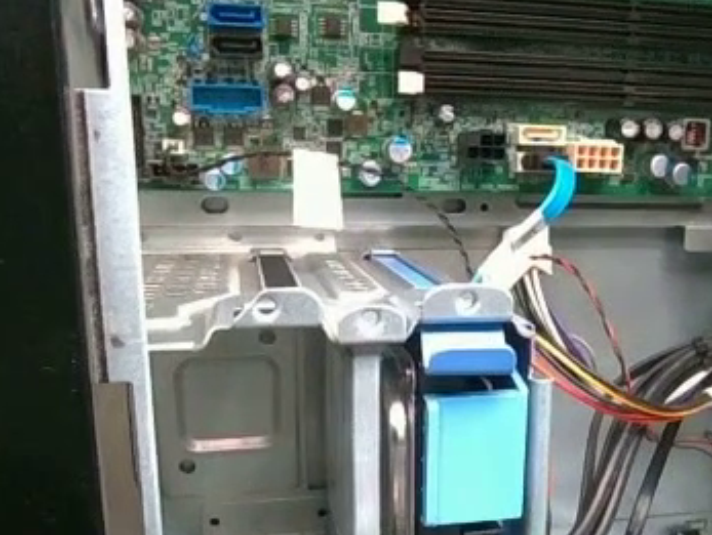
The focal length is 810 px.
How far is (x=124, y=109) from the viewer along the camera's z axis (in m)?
0.13

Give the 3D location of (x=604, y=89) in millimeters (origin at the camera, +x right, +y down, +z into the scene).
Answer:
(89, -64, 293)

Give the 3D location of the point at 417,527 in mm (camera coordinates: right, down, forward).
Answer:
(12, 53, 161)

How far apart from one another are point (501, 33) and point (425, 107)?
0.04 metres

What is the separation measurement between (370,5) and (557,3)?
0.07 metres

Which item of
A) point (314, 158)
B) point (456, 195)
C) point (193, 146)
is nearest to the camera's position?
point (314, 158)

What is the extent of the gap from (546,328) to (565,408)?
0.170 feet

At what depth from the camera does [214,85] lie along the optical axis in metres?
0.28

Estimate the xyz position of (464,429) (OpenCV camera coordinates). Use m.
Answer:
(0.021, 0.032, 0.156)

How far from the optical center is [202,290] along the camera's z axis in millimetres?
199

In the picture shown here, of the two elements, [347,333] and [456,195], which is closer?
[347,333]

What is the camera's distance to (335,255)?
0.28 meters

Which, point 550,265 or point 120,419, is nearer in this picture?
point 120,419

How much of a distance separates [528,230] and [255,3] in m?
0.12

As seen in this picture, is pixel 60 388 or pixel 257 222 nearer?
pixel 60 388

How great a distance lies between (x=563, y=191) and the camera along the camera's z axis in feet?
0.83

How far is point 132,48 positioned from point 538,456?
0.19 meters

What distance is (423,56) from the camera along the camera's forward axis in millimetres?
282

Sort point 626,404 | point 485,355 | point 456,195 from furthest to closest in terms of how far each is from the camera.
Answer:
point 456,195
point 626,404
point 485,355

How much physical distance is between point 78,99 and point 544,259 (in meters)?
0.19

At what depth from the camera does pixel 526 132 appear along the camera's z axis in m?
0.29

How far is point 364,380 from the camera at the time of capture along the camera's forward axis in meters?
0.15

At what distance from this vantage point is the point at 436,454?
6.12 inches
